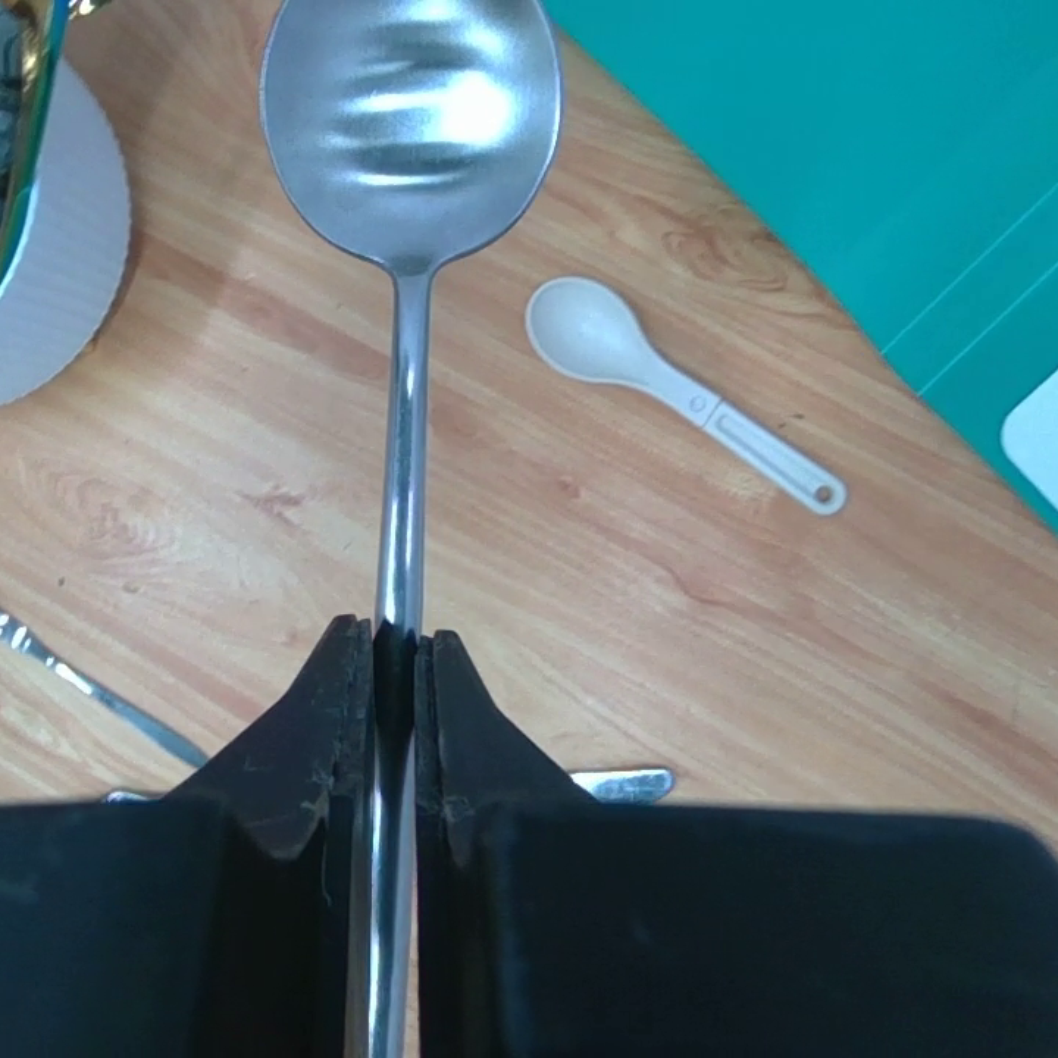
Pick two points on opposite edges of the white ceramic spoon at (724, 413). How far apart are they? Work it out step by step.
True size ≈ 13.1 cm
Edges: (532, 298), (843, 485)
Size in pixels = √((843 - 532)² + (485 - 298)²) = 363 px
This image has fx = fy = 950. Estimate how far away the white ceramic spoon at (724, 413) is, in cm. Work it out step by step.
Distance = focal length × true size / size in pixels = 950 × 13.1 / 363 = 34.3 cm
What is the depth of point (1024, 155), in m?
0.325
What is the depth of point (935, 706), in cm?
34.6
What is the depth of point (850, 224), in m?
0.329
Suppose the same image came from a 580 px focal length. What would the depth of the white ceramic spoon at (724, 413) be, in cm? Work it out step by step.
Distance = focal length × true size / size in pixels = 580 × 13.1 / 363 = 20.9 cm
